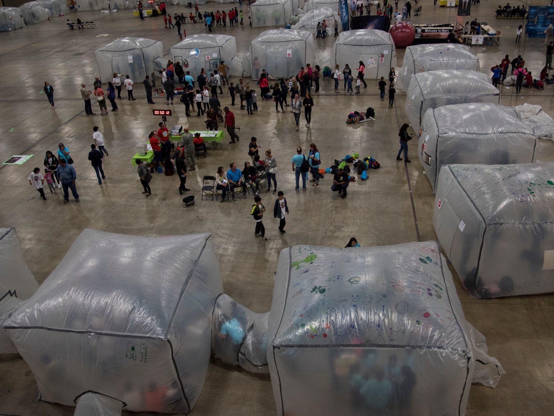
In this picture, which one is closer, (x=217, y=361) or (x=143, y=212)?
(x=217, y=361)

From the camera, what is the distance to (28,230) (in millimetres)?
11968

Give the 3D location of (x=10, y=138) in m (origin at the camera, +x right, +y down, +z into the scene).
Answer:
(-9.90, -2.59, 17.65)

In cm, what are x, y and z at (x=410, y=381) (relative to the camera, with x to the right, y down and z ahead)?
(169, 217, 586)

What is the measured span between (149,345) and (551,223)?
6873 mm

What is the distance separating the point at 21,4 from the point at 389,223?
4894cm

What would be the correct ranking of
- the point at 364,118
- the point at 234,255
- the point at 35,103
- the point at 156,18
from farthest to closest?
the point at 156,18
the point at 35,103
the point at 364,118
the point at 234,255

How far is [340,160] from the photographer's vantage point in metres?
14.2

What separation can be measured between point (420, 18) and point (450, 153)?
26998 mm

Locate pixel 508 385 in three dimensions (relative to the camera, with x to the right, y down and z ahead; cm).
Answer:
(353, 270, 705)

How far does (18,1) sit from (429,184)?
47705mm

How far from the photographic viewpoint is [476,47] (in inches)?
1031

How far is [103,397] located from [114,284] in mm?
1596

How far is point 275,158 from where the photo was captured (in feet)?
47.0

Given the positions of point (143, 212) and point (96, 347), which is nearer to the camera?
point (96, 347)

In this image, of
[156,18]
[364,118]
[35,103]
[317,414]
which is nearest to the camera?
[317,414]

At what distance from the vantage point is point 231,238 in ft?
36.2

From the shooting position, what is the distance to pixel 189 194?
13.0m

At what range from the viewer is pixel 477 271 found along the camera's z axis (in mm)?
8547

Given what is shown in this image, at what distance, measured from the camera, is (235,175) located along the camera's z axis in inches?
483

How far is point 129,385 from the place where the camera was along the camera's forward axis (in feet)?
21.9

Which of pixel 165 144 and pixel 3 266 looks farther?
pixel 165 144

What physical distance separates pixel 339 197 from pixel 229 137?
18.6 feet
